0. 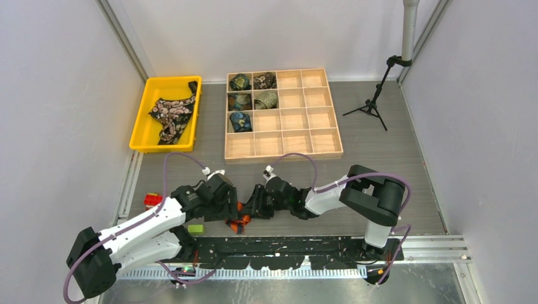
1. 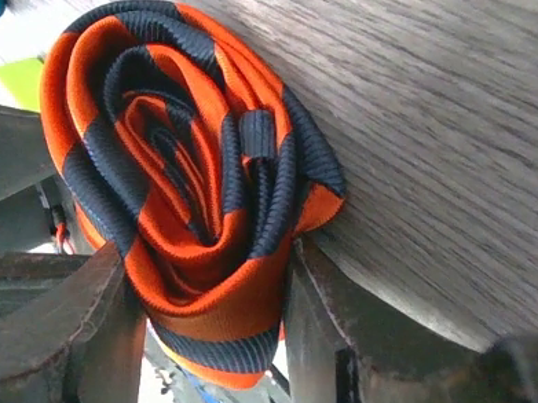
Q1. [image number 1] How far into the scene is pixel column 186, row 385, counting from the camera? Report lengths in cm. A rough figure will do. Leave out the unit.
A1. 28

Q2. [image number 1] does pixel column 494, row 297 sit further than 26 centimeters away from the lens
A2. No.

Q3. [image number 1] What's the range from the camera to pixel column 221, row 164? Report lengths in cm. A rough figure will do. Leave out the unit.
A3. 13

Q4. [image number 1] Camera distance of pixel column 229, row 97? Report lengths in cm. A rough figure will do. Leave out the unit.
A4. 13

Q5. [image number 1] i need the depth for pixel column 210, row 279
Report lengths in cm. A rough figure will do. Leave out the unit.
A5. 12

